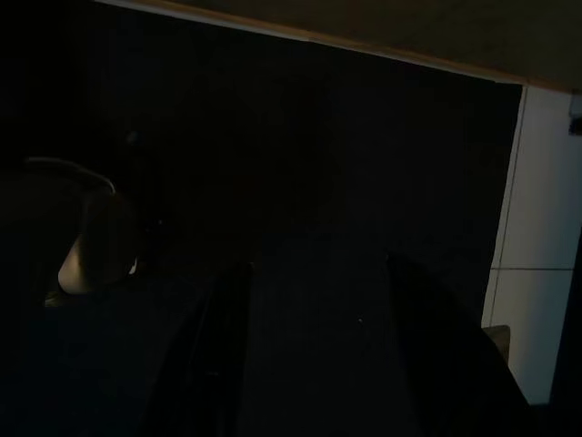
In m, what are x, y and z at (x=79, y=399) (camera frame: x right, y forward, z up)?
(-0.390, 0.662, -0.336)

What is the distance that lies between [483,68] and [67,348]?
95.2 centimetres

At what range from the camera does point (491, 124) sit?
0.80 m

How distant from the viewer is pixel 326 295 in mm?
744

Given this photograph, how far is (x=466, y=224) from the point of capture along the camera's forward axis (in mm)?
814

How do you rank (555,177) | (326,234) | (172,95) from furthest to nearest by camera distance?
(555,177) > (326,234) > (172,95)

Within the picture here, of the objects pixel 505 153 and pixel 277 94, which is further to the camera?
pixel 505 153

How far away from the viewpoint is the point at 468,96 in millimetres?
774

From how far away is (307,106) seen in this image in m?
0.68

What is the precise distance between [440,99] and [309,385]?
65.4cm

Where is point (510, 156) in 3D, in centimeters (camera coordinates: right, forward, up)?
(49.4, 82.8, 13.3)

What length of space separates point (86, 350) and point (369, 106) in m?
0.69

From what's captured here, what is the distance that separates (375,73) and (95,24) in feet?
1.61

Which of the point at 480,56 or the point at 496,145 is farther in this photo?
the point at 496,145

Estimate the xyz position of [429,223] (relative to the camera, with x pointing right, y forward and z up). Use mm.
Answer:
(293, 786, -19)

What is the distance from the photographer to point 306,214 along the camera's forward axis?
0.71m

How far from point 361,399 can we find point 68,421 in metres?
0.58

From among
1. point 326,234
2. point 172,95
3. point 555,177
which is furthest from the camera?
point 555,177

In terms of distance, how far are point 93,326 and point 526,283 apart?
95.7 cm

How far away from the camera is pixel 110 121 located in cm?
59.7

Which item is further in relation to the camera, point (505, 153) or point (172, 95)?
point (505, 153)

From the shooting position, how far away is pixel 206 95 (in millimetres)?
631

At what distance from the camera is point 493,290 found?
2.829 feet
